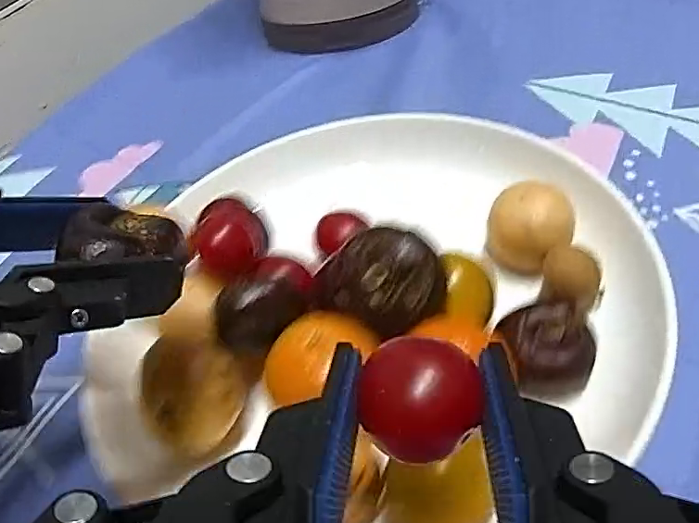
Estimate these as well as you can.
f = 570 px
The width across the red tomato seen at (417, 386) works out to 2.6 centimeters.
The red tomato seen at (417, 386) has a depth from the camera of 10.9 centimeters.
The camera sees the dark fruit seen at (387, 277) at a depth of 20.2 centimeters.
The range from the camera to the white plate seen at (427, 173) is 31.8 centimeters.
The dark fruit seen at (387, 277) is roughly 4.6 centimeters across.
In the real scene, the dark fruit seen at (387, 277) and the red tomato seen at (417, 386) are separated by 9.4 centimeters, point to point.
